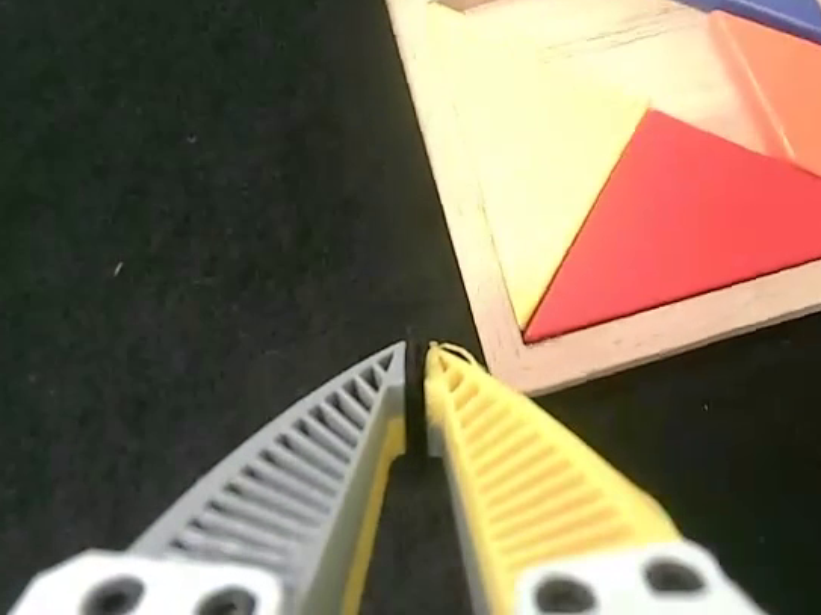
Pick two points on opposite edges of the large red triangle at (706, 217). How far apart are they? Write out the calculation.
True span ~ 4.5 cm
Edges: (678, 120), (726, 284)
Apparent span = sqrt((726 - 678)**2 + (284 - 120)**2) = 171 px
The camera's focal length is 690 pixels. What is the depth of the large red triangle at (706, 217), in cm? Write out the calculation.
Depth = focal length * true span / apparent span = 690 * 4.5 / 171 = 18.2 cm
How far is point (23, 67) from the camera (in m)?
0.21
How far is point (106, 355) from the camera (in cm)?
17.9
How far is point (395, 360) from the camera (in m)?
0.12
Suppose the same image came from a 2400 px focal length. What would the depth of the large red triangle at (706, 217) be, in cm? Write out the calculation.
Depth = focal length * true span / apparent span = 2400 * 4.5 / 171 = 63.2 cm
